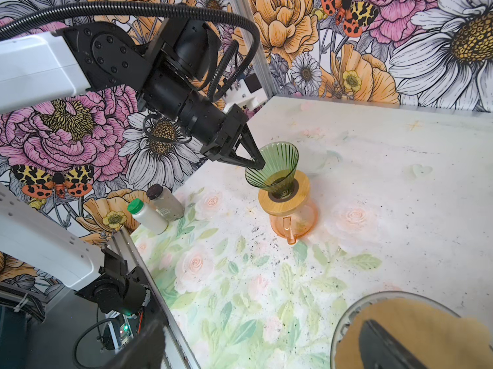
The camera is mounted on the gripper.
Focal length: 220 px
Input: How far must I push the gripper forward so the fingertips line up with the orange carafe at pixel column 293, row 219?
Output: 11.7 inches
Input: Is the orange carafe at pixel column 293, row 219 left or right of the gripper, and by how much?
Output: 2.5 inches right
Input: If the gripper were to line up with the brown paper coffee filter at pixel column 430, row 325, would it shift left or right?
Output: right
